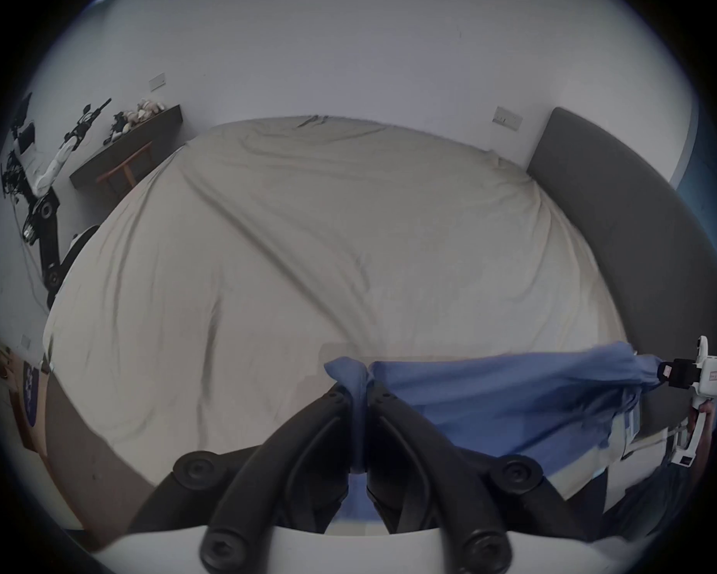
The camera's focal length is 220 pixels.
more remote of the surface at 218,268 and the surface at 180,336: The surface at 218,268.
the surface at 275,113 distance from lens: 94.8 cm.
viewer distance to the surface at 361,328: 32.0 cm.
